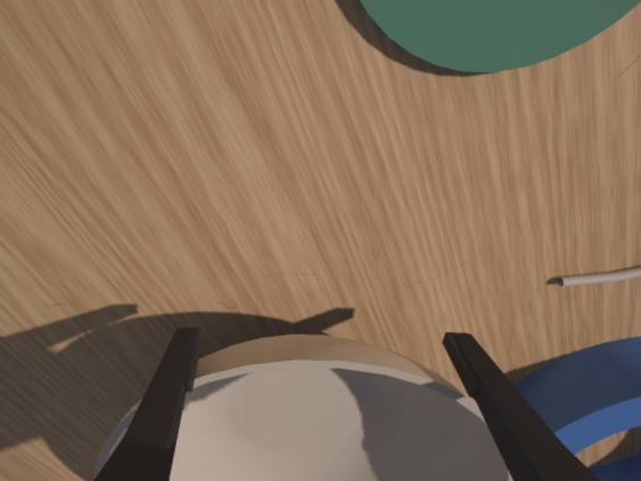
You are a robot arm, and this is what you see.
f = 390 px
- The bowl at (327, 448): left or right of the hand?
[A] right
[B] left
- [A] right
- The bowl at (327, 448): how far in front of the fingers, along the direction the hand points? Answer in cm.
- 2.0 cm
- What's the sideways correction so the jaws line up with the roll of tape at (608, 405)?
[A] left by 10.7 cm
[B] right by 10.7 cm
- [B] right by 10.7 cm
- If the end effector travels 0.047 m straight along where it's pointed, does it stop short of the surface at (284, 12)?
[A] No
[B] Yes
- [A] No
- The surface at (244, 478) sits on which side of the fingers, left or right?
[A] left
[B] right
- [A] left
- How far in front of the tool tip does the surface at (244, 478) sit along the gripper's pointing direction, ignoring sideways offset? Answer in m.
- 0.013 m
